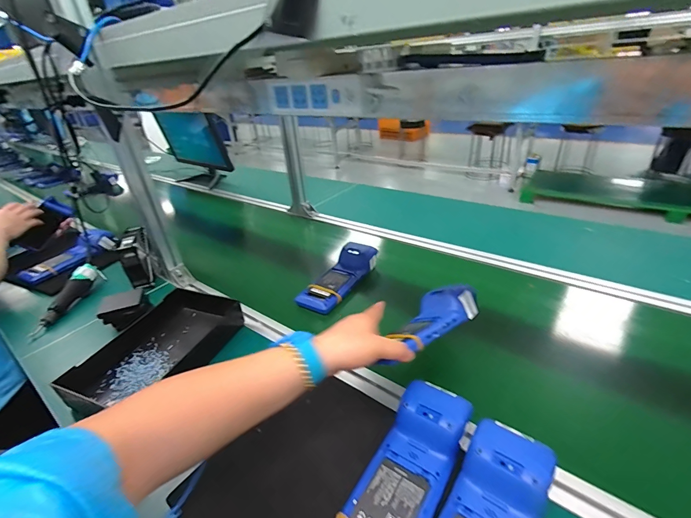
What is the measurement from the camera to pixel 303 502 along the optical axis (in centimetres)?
39.8

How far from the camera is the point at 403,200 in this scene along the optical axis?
1.213 meters

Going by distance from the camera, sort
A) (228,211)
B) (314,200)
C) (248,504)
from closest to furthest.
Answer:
(248,504) < (314,200) < (228,211)

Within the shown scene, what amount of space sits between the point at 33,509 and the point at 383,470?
30.4 centimetres

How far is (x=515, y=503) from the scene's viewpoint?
1.143ft

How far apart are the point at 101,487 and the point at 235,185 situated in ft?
4.841

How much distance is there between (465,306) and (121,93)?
757 millimetres

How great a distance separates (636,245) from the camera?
0.801 m

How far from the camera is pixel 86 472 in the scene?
0.285 meters

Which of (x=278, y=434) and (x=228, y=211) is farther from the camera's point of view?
(x=228, y=211)

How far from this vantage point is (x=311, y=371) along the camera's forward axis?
0.394 metres

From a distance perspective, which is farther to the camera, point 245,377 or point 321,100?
point 321,100

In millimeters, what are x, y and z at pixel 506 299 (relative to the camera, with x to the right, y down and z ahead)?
(332, 83, 723)

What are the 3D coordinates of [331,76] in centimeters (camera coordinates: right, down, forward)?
(-2.1, -27.7, 53.1)

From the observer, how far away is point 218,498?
0.401 meters

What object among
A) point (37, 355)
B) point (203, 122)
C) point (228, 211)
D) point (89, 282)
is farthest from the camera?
point (203, 122)

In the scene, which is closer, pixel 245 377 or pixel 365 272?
pixel 245 377

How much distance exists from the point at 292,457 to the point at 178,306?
38.1cm

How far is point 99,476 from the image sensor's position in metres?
0.289

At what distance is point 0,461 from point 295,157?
92.4 cm

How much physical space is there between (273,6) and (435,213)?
0.879m

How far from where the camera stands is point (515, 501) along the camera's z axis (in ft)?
1.145

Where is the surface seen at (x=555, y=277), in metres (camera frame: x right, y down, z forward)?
(0.412, 0.037, 0.688)
